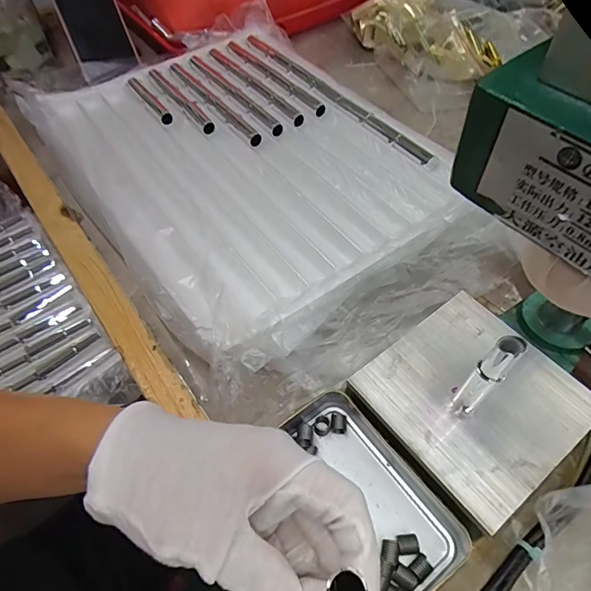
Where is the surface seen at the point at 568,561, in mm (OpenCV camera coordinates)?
(170, 166, 261)

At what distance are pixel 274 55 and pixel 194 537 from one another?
1.937 feet

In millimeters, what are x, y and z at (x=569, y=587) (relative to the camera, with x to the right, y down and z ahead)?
(166, 177, 253)

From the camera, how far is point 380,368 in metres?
0.296

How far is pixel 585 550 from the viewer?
26.2 centimetres

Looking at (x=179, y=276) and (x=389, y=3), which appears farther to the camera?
(x=389, y=3)

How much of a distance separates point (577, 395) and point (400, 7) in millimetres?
557

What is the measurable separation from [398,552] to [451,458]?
2.74 inches

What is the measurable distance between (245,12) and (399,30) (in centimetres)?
21.4

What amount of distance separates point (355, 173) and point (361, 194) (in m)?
0.034

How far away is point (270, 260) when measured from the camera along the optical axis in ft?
1.209

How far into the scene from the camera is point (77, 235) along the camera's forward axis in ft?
1.361

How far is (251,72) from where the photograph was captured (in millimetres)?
548

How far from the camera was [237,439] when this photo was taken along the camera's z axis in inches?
7.41

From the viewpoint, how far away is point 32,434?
0.221 meters

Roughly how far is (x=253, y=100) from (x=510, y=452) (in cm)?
44.6

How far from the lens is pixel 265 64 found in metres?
0.567

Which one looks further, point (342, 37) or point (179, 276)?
point (342, 37)

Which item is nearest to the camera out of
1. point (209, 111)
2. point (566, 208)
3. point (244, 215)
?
point (566, 208)

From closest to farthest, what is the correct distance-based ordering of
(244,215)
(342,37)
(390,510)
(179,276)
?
1. (390,510)
2. (179,276)
3. (244,215)
4. (342,37)

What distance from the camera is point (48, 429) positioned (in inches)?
8.62

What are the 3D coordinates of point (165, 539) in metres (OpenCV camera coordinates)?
(-0.051, 0.097, 0.167)
